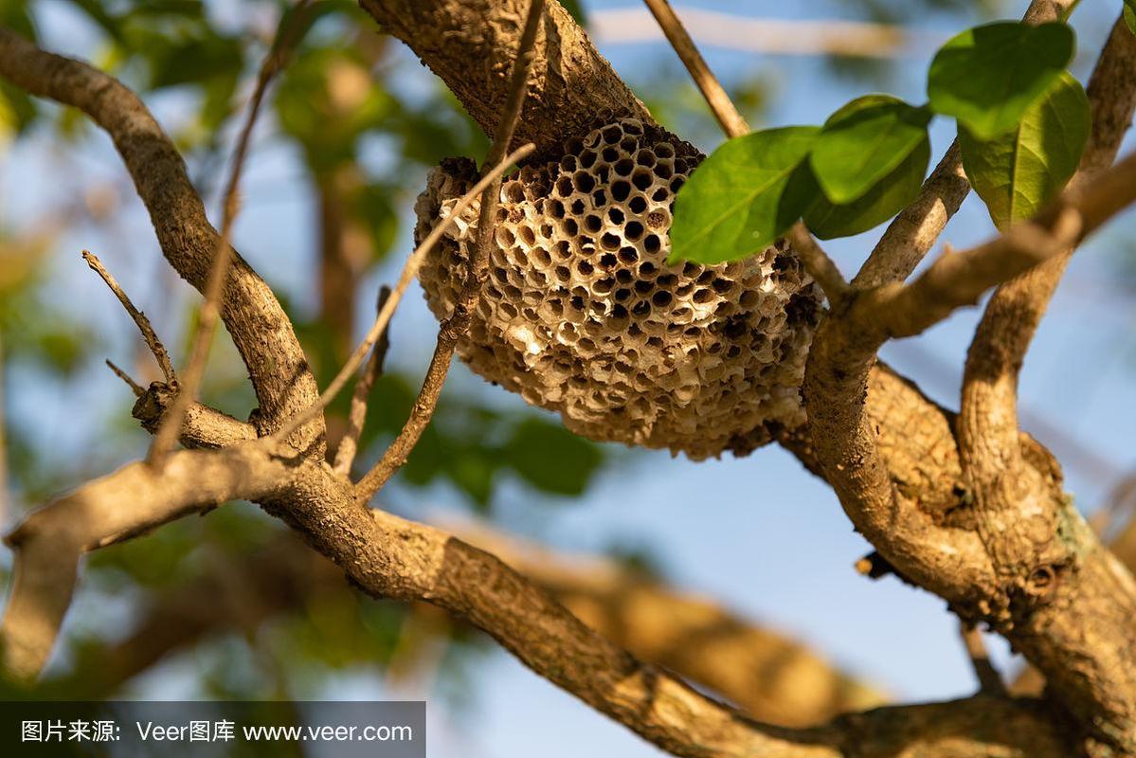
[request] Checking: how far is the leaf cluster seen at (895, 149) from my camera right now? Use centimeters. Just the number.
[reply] 34.2
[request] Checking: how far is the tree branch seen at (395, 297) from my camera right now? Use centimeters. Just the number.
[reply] 37.9
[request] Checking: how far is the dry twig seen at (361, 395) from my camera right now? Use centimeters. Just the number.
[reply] 47.5
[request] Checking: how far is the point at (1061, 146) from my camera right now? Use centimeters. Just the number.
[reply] 38.2
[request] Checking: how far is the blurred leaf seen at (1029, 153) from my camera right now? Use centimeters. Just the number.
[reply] 38.4
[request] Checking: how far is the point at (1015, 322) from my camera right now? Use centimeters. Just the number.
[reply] 49.4
